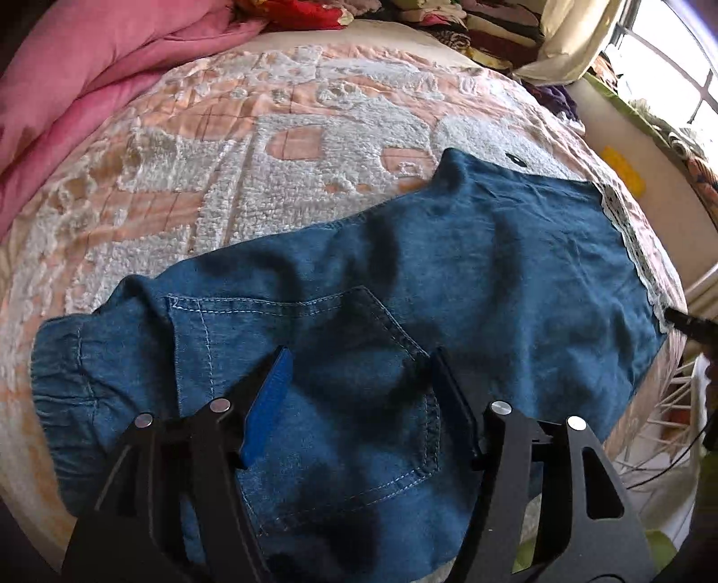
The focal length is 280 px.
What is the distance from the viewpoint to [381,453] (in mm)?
102

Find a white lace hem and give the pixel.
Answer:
(628,242)

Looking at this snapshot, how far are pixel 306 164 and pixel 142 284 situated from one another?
139mm

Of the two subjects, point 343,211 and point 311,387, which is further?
point 343,211

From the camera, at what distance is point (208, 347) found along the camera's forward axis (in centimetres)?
10.4

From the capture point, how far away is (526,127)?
0.327 metres

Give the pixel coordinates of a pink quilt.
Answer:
(90,67)

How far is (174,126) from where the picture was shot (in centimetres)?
18.0

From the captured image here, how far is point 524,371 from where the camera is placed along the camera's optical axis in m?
0.121

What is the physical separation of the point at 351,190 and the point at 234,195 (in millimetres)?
80

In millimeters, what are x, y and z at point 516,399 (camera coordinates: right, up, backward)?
(79, -55, -113)

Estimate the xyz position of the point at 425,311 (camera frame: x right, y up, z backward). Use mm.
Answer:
(32, -11, -130)

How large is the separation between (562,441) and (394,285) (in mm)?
99

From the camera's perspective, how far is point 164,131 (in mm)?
174

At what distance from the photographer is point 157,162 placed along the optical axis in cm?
17.6

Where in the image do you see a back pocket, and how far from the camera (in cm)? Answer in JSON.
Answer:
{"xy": [313, 381], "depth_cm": 11.2}

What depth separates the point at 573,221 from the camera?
192 millimetres

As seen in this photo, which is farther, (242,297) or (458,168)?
(458,168)

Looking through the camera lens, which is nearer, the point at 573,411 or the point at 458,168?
the point at 573,411

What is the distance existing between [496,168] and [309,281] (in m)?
0.186
